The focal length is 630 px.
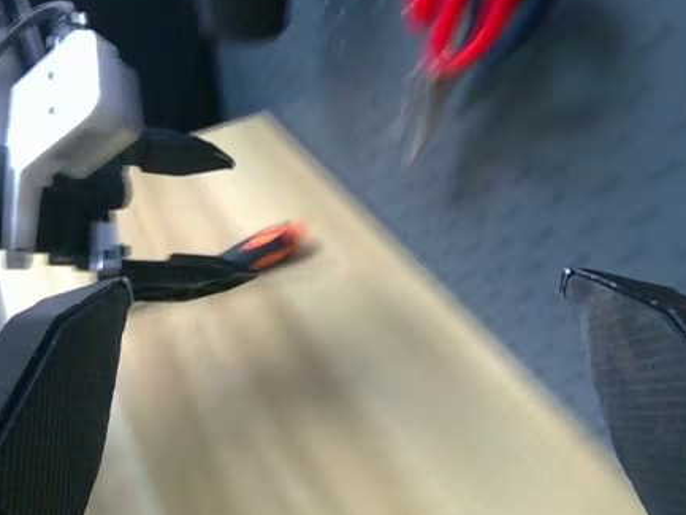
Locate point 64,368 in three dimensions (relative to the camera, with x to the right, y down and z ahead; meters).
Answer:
(-0.035, 0.014, 0.075)

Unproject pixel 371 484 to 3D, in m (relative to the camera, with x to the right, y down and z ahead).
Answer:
(0.015, 0.127, 0.354)

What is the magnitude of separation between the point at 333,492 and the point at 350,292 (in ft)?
0.502

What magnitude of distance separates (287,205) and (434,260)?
15.6 cm

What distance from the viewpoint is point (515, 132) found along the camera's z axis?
1.073 feet

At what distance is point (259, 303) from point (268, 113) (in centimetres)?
24.5

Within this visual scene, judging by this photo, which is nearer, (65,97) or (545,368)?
(65,97)

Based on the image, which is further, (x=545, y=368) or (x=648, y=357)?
(x=545, y=368)

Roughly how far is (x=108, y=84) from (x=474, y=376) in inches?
11.19

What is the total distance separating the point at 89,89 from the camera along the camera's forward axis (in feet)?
0.748

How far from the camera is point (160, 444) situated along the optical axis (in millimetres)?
368

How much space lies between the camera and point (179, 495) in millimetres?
346

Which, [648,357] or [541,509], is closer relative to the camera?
[648,357]

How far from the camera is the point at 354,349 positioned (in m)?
0.423

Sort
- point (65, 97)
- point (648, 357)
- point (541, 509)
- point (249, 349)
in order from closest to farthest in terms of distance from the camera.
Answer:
point (648, 357), point (65, 97), point (541, 509), point (249, 349)

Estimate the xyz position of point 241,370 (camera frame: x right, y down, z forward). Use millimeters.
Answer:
(-67, 74, 409)

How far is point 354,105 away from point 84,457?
41.1 centimetres

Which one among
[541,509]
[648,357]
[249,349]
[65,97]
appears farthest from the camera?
[249,349]

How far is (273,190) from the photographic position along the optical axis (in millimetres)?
554

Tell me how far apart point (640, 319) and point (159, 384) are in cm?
35.7

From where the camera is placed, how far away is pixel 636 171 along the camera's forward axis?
0.904 feet

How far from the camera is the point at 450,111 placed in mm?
366

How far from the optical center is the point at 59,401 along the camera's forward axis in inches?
2.88
